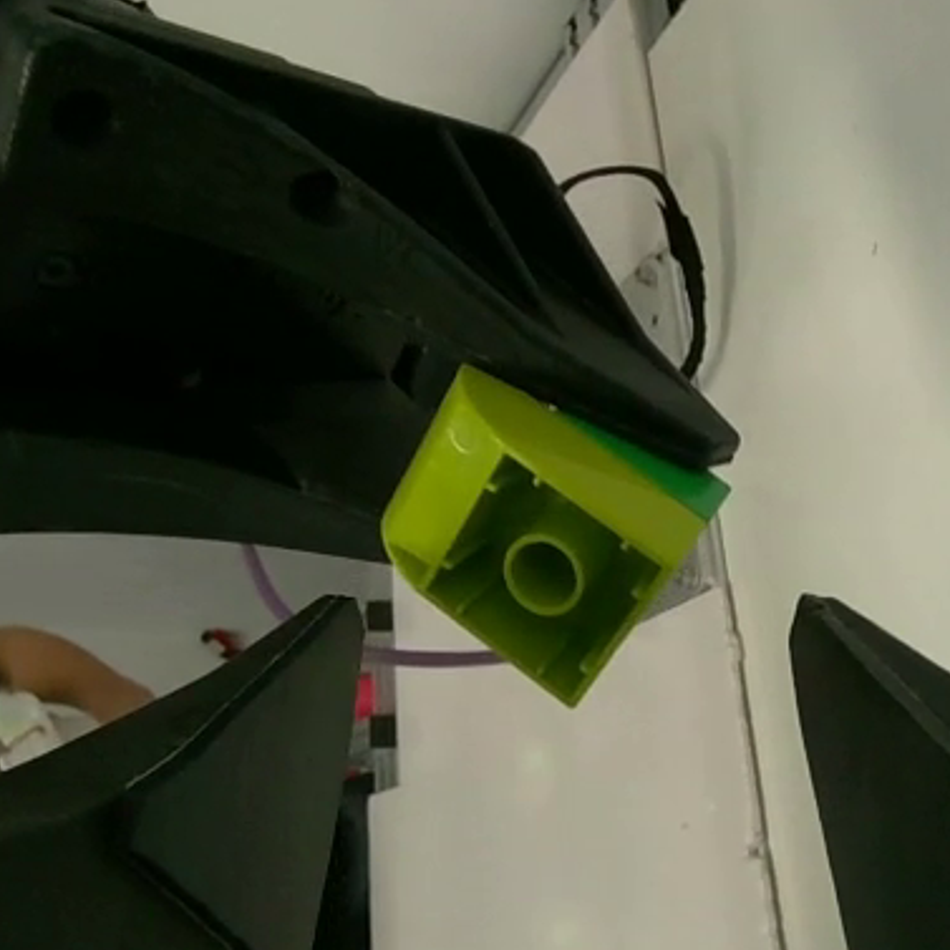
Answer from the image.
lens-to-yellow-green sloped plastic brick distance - 15.6 cm
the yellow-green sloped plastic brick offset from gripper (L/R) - left 0.7 cm
